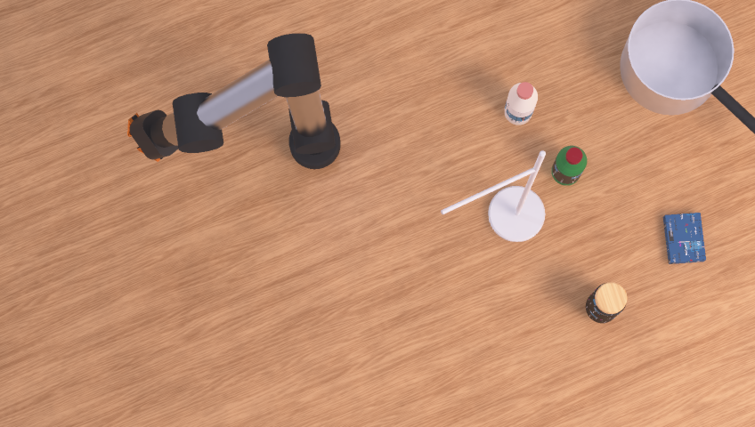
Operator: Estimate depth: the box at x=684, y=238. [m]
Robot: 2.77 m
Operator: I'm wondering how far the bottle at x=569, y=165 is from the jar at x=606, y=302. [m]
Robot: 0.27 m
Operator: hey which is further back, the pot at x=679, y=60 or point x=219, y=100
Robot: the pot at x=679, y=60
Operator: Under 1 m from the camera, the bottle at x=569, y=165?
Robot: no
